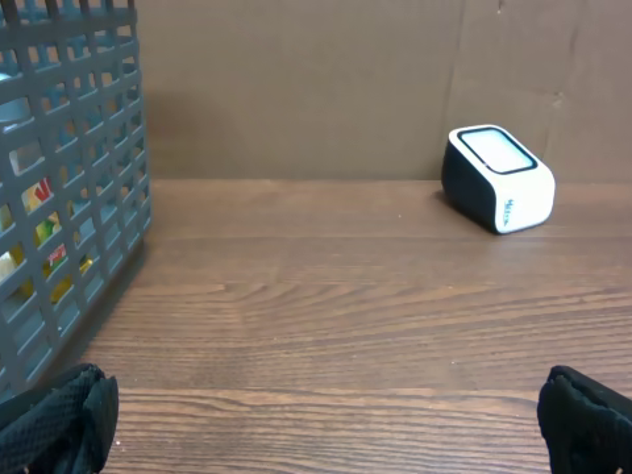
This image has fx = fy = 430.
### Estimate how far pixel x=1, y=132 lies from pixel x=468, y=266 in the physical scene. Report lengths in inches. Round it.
Approx. 15 in.

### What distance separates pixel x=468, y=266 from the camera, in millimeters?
Approx. 432 mm.

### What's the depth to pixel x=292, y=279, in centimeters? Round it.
Approx. 41 cm.

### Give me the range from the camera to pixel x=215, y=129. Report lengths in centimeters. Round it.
Approx. 60 cm.

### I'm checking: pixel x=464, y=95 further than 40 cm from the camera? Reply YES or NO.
YES.

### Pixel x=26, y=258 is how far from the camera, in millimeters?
Approx. 231 mm.

